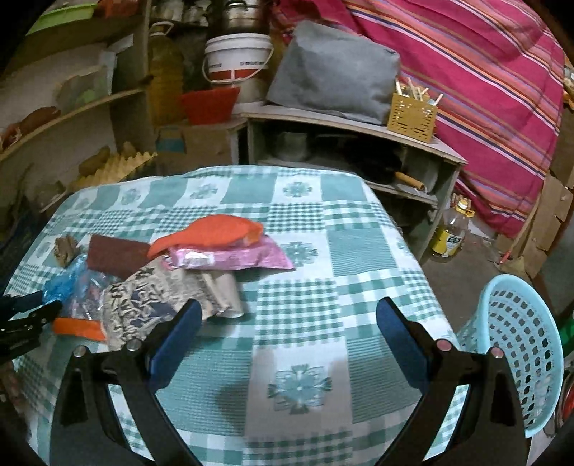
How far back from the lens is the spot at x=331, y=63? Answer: 55.3 centimetres.
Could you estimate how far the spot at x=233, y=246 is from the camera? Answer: 20.0 centimetres, roughly.
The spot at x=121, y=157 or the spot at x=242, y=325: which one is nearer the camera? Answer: Going with the spot at x=242, y=325.
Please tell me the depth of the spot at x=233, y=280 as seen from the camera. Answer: Estimated at 19.3 centimetres.
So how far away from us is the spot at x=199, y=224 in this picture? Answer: I'd say 22.0 centimetres.
